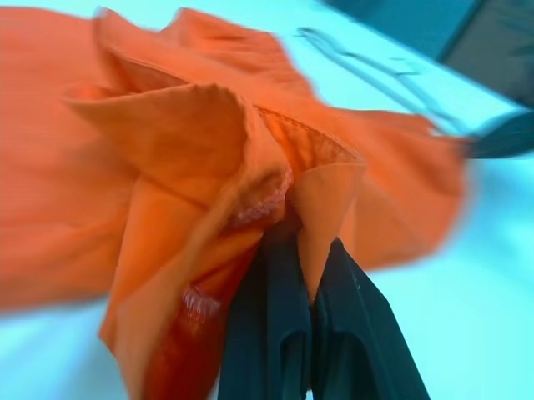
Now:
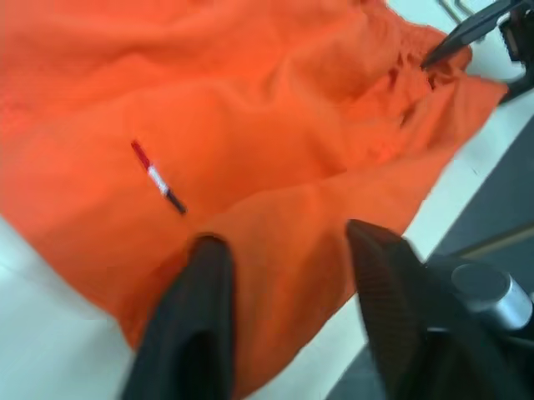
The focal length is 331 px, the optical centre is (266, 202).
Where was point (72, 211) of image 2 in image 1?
out of view
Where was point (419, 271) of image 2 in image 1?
on the gripper
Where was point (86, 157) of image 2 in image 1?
out of view
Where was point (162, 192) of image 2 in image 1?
out of view
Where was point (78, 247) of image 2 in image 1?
out of view
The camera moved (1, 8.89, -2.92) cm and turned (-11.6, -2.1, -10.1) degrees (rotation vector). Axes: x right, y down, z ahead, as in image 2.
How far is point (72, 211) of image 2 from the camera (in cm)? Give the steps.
In image 1: out of view, so can't triangulate
Depth: about 14.1 cm
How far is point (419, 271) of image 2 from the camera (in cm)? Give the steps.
In image 1: it moves with the camera, so can't triangulate
Depth: about 7.3 cm
